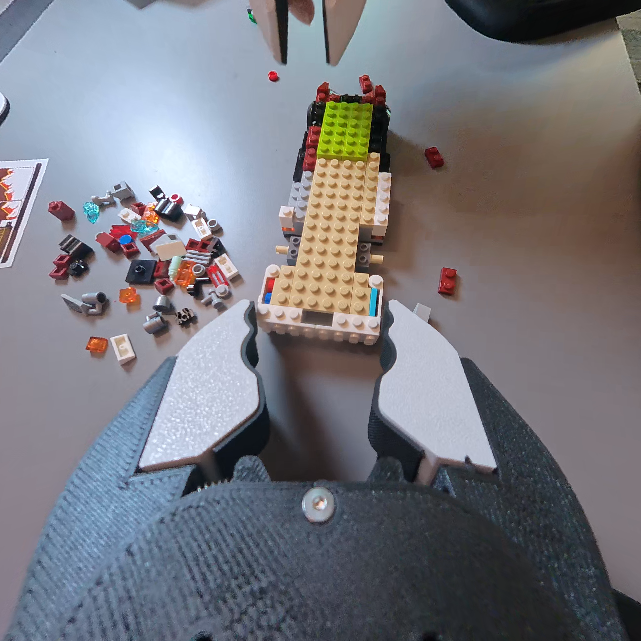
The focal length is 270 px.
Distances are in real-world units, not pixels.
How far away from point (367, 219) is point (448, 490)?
136 millimetres

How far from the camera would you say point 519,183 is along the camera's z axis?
0.185 m

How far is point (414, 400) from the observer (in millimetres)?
76

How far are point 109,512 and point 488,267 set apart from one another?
0.195 metres

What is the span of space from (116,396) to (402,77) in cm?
31.6

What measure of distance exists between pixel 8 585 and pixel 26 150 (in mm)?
289

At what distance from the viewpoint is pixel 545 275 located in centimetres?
16.1

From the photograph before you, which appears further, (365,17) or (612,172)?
(365,17)

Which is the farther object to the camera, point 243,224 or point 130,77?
point 130,77

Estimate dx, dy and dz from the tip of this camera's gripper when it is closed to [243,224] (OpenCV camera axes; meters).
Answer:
(-0.052, -0.057, 0.039)

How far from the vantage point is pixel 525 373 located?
5.63 inches

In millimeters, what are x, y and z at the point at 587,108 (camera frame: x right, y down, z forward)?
(203, -162, 205)

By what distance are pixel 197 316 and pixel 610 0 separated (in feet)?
1.380

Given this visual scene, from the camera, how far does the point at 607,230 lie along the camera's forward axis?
0.169 metres

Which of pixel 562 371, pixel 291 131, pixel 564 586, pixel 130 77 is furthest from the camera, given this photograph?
pixel 130 77

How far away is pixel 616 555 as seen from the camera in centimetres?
11.6

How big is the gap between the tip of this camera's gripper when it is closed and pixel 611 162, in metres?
0.230

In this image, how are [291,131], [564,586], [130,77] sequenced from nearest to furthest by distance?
[564,586]
[291,131]
[130,77]

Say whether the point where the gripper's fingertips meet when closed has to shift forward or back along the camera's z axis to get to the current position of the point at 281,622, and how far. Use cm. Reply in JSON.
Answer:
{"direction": "back", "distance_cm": 10.7}

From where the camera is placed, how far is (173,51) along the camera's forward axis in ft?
0.830

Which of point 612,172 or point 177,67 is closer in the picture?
point 612,172

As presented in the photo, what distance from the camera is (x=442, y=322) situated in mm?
155

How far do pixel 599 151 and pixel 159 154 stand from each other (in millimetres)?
324

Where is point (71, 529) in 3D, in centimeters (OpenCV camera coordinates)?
(-4.6, 3.8, 4.9)

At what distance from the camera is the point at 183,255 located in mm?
175

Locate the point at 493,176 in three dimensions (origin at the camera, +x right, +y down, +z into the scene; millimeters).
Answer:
(121, -100, 188)

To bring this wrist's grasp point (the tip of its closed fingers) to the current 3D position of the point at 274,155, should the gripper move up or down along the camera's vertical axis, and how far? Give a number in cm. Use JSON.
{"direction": "up", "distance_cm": 11.6}
